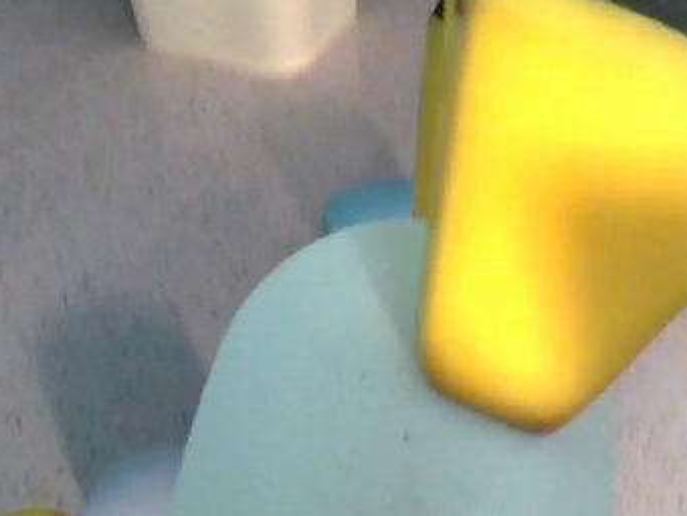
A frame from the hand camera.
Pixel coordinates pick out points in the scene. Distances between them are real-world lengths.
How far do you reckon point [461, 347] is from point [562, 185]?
0.7 in
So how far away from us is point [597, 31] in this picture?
2.5 in
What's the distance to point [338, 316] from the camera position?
3.0 in
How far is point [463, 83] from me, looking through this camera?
2.6 in
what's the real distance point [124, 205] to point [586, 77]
14.2 in
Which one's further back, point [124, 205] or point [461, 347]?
point [124, 205]
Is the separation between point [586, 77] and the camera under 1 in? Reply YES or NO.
NO
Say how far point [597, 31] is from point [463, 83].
0.5 in
